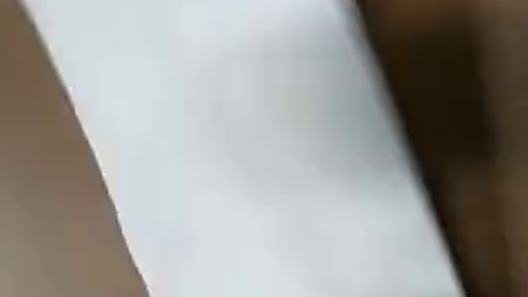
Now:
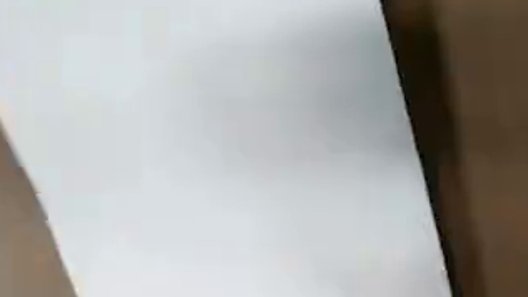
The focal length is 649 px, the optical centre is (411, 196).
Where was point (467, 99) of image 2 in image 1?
out of view
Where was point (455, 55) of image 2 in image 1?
[521, 237]
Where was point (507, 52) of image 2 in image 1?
out of view
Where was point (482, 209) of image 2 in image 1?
out of view
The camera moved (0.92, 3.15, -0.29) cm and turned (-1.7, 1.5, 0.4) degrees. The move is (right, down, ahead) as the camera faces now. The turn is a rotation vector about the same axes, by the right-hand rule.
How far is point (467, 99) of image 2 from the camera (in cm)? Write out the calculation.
Match in image 1: out of view, so can't triangulate
Depth by eye ≈ 12.8 cm
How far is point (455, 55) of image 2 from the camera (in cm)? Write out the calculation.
Match in image 1: (521, 237)
Lens distortion: small
With the camera's turn undone = (521, 237) rotated by (1.7, -1.5, -0.4) degrees = (504, 217)
Shift in y = 217 − 55 = 162 px
Pixels from centre = 217 − 196 = 21 px
Depth = (focal length × move down − pixels from centre × move ahead) ÷ shift = (649 × 3.15 − 21 × (-0.29)) ÷ 162 = (2044.35 − (-6.09)) ÷ 162 = 2050.44 ÷ 162 = 12.7 cm
